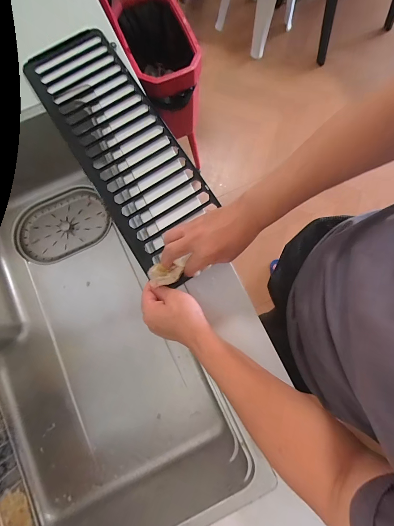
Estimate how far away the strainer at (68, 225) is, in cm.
65.3
